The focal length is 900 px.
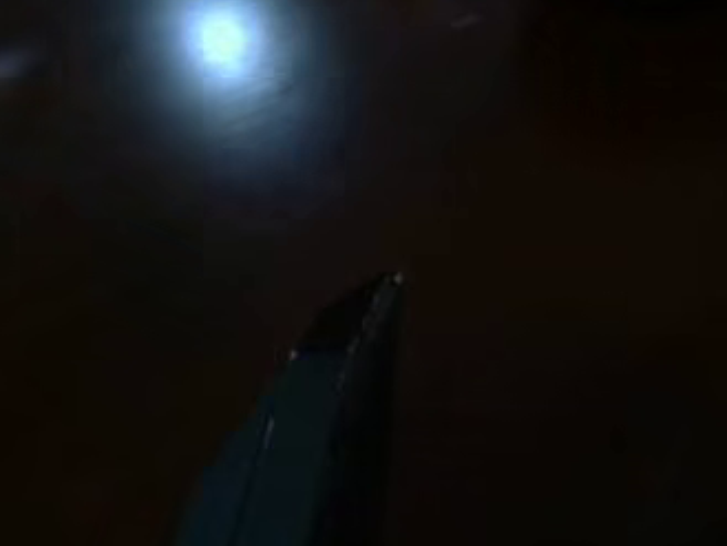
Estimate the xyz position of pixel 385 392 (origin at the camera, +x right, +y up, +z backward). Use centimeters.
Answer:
(0.3, -1.3, -10.4)

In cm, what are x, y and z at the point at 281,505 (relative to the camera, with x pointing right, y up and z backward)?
(-0.6, -1.8, -7.5)

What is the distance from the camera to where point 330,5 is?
243 millimetres

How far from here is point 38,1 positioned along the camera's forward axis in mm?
250

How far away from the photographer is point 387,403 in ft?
0.350

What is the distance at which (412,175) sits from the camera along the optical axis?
0.210 meters

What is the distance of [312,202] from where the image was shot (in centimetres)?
20.7

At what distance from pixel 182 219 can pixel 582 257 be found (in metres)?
0.089

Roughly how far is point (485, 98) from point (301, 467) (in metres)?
0.160

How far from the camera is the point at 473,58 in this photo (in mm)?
229

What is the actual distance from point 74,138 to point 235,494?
0.165 m

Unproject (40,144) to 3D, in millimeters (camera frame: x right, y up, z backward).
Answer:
(-75, 31, -223)

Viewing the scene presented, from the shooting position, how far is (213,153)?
0.712 feet

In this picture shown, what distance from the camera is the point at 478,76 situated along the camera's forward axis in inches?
8.92

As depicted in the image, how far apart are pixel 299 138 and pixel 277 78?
0.021 m

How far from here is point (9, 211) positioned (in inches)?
8.38

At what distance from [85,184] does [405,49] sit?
0.278ft
